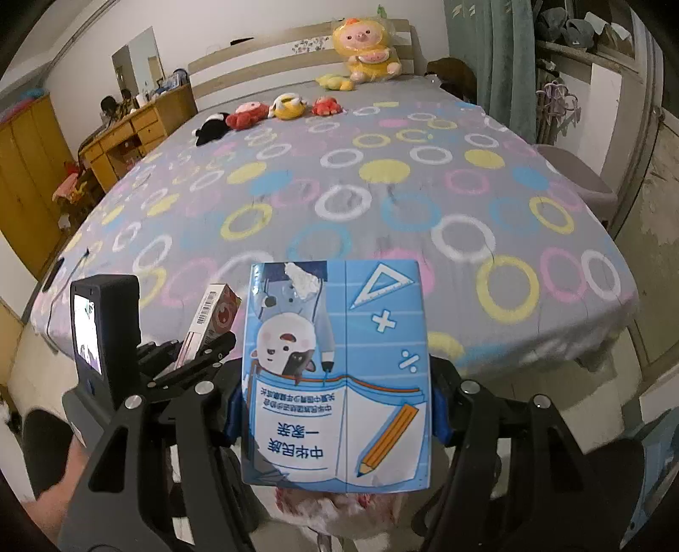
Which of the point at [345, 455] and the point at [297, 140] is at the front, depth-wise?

The nearer one is the point at [345, 455].

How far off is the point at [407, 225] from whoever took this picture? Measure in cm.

About 39.9cm.

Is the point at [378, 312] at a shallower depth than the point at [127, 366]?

yep

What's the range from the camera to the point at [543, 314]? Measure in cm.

The point at [543, 314] sits about 26.1cm away.

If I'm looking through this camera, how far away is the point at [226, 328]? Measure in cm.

Estimated at 23.6cm.

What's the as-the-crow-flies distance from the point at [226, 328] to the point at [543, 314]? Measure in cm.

Straight line: 37.8cm.

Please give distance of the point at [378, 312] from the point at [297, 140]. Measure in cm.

Approximately 77.9cm.

